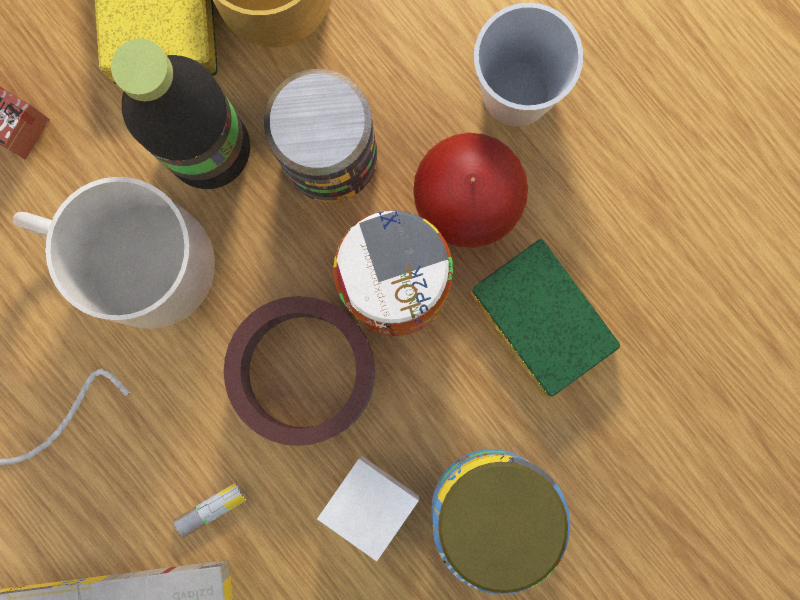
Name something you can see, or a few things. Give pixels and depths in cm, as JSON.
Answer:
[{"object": "jar", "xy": [393, 272], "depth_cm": 82.2}, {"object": "can", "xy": [322, 134], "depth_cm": 82.7}]

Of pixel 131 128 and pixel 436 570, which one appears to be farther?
pixel 436 570

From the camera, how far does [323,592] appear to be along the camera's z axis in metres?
0.928

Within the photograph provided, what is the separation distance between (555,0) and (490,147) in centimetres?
14.0

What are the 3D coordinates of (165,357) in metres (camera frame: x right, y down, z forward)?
(-0.162, 0.040, 0.941)

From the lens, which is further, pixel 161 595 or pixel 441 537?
pixel 161 595

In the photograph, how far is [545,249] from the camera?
0.910 metres

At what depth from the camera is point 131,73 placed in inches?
28.36

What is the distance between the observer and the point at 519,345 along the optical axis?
0.906m

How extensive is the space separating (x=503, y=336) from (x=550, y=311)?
0.039m

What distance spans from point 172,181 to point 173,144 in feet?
0.494

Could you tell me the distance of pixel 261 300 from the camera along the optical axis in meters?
0.943

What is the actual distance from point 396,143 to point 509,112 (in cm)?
10.5

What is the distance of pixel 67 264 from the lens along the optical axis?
2.886 feet

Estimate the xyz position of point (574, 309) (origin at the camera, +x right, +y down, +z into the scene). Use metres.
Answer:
(0.116, 0.006, 0.907)

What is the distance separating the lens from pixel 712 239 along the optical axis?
3.086ft

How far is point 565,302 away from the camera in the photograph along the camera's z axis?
35.72 inches

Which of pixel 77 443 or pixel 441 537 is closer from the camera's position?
pixel 441 537
